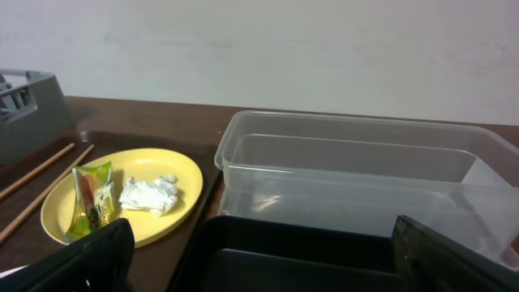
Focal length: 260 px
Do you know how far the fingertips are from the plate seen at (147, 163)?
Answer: 13.9 inches
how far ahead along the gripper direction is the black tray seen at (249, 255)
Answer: 5.2 inches
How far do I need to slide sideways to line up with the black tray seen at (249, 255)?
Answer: 0.4 inches left
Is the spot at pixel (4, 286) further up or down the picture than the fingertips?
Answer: down
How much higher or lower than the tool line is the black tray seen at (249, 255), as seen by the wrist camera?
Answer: 5.9 inches down
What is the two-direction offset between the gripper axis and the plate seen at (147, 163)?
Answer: 6.7 inches left, 4.8 inches down
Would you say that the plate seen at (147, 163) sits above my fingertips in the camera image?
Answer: yes
